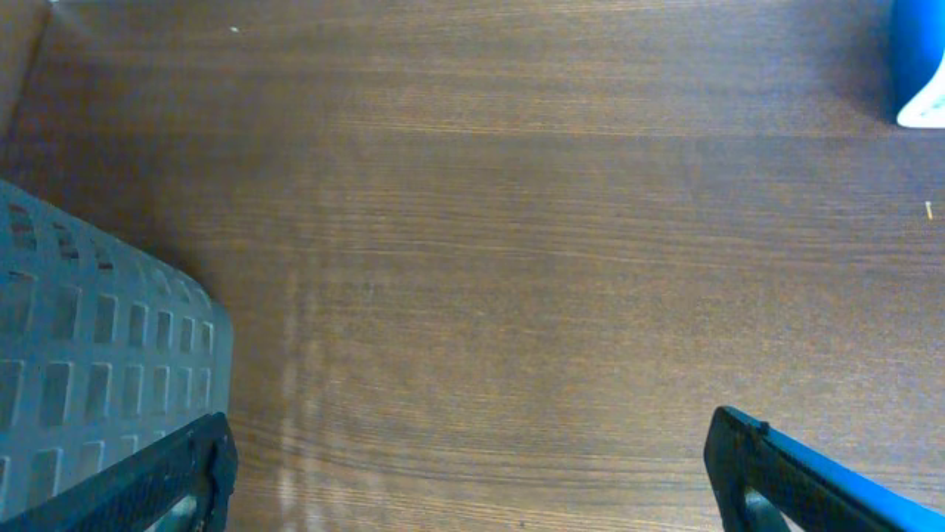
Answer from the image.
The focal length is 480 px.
For the fingertips to be even with the grey basket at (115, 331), the arm must advance 0.13 m.
Compared with the fingertips, the grey basket sits off to the side by 0.18 m to the left.
